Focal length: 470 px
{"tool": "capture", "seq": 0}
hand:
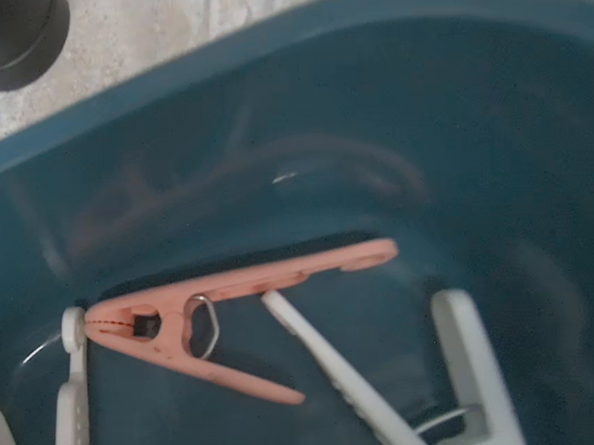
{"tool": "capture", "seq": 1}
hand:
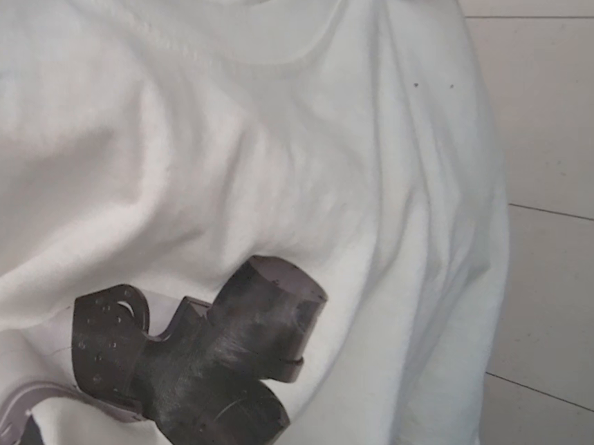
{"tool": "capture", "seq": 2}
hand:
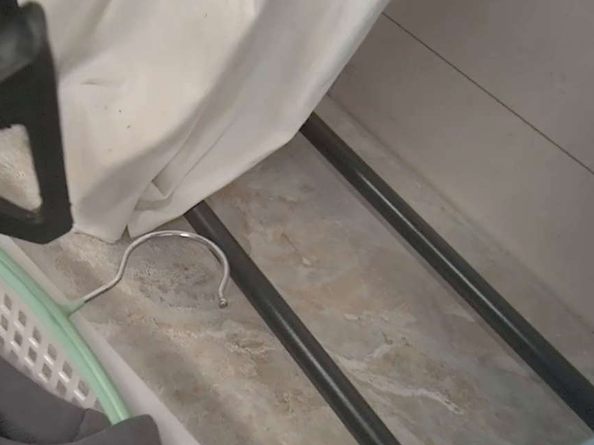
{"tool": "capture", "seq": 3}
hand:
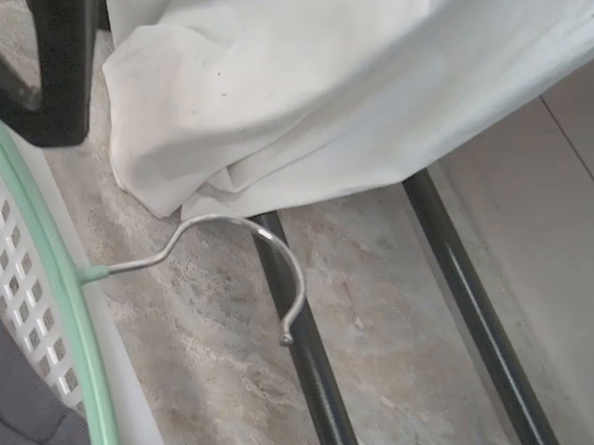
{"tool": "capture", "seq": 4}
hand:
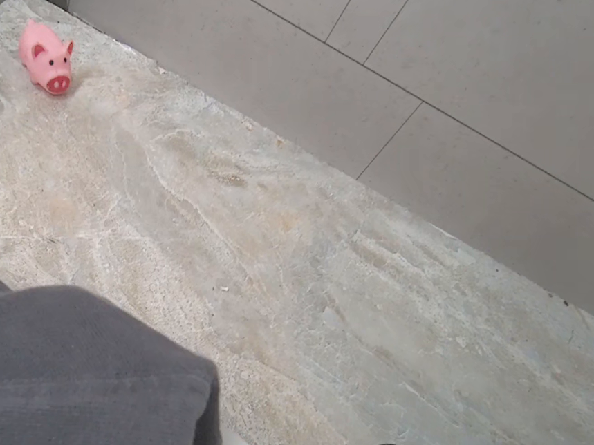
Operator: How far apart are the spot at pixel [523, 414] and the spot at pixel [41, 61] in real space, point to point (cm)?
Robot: The vector from the spot at pixel [523, 414] to the spot at pixel [41, 61] has a length of 43.1 cm.
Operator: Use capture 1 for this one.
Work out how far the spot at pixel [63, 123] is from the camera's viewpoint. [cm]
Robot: From the lens, the spot at pixel [63, 123] is about 12.4 cm away.
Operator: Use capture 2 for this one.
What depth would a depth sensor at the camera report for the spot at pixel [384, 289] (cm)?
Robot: The camera is separated from the spot at pixel [384, 289] by 42.6 cm.
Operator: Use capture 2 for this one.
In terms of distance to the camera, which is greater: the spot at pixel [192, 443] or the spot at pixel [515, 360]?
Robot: Comparing the spot at pixel [515, 360] and the spot at pixel [192, 443], the more distant object is the spot at pixel [515, 360].
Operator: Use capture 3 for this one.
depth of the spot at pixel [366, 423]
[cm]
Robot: In camera coordinates, the spot at pixel [366, 423] has a depth of 31.7 cm.
